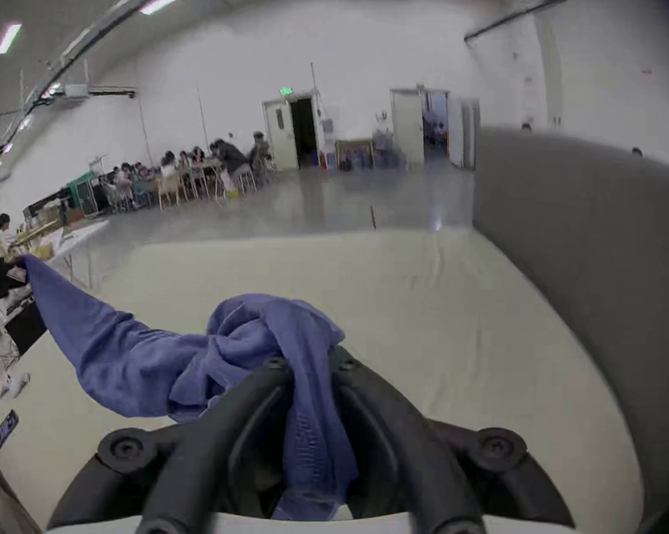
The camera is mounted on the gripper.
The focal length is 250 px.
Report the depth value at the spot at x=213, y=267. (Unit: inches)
39.4
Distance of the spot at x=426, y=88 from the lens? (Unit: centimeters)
540.5
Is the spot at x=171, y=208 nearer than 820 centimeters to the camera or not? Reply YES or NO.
YES
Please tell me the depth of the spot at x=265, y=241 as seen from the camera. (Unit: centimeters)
119.3
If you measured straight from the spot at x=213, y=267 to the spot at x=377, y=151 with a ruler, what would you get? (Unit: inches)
229.5
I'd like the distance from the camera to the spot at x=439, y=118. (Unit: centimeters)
616.5
